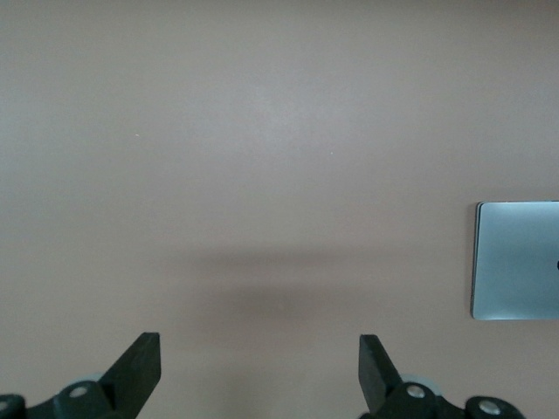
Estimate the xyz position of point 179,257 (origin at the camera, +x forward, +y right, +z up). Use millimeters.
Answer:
(591, -180, -76)

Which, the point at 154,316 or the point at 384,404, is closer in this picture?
the point at 384,404

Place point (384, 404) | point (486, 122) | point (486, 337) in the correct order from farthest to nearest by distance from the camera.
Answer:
1. point (486, 337)
2. point (486, 122)
3. point (384, 404)

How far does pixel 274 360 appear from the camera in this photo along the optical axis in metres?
0.61

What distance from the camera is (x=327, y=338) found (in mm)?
605

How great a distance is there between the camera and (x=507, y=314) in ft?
1.94

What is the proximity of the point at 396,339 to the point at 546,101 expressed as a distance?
0.47 meters

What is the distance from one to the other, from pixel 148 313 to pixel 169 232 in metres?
0.15

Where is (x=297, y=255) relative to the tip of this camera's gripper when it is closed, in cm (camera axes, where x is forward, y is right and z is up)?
(42.4, 3.7, -1.1)

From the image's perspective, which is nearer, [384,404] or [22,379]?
[384,404]

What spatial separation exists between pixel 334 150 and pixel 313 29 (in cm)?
19.8

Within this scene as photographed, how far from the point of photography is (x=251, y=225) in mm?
583

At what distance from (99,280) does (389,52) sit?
0.63 metres

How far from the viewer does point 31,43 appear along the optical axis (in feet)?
1.81

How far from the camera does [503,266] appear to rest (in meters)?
0.58

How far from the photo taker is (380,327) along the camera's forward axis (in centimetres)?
60.2

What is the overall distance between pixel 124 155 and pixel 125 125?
0.167 ft

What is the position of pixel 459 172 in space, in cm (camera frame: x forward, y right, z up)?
(57.0, 30.1, 6.9)

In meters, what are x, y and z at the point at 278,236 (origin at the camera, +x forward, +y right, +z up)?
(0.585, -0.007, -0.039)

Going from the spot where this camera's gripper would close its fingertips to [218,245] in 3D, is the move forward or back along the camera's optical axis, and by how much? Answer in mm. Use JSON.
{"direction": "forward", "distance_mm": 423}

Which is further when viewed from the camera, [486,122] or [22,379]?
[22,379]

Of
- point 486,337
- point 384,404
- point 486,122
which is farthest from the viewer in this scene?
point 486,337

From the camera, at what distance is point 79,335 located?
0.61 m

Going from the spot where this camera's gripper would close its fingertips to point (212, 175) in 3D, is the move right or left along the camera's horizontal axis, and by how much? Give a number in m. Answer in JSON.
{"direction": "left", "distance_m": 0.107}

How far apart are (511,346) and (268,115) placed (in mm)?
594

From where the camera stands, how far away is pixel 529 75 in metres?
0.55

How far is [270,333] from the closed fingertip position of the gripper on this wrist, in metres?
0.47
